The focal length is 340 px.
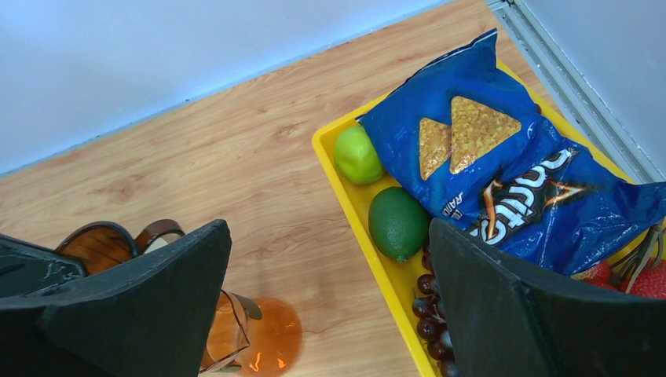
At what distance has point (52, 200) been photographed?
65.0cm

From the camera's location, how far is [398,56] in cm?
53.8

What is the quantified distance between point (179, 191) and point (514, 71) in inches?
21.14

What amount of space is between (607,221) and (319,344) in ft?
0.975

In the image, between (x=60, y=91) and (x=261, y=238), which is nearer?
(x=261, y=238)

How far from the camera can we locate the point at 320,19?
578 millimetres

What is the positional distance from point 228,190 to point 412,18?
0.418 m

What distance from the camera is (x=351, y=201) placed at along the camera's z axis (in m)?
0.399

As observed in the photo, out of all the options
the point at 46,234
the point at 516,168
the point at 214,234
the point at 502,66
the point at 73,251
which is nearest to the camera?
the point at 214,234

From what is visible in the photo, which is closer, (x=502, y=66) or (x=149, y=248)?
(x=149, y=248)

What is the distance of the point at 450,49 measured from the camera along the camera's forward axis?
1.680 feet

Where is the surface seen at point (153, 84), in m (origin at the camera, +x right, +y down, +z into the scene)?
(-0.334, -0.194, 0.635)

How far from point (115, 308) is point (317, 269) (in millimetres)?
357

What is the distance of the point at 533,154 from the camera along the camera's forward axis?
0.305 m

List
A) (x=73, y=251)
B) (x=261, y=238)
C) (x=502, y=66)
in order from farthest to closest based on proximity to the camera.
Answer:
(x=261, y=238)
(x=502, y=66)
(x=73, y=251)

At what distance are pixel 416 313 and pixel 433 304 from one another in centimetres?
1.8

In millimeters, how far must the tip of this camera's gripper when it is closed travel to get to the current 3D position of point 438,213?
207

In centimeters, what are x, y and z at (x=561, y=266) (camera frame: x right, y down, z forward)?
(18.9, 6.5, 27.2)

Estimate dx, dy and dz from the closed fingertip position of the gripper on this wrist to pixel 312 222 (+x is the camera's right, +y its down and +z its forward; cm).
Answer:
(-1.7, 3.0, 30.2)

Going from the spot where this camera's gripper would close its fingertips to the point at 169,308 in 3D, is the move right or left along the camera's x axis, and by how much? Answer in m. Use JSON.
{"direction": "left", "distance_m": 0.039}

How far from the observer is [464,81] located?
1.074ft

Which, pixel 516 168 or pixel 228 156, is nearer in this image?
pixel 516 168

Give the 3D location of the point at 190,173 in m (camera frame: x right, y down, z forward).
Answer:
(-0.234, -0.021, 0.565)

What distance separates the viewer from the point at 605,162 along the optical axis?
305 mm

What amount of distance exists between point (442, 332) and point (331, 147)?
248mm

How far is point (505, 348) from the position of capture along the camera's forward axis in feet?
0.275

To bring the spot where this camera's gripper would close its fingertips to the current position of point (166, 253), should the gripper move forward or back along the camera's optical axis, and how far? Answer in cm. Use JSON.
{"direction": "back", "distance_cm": 4.8}
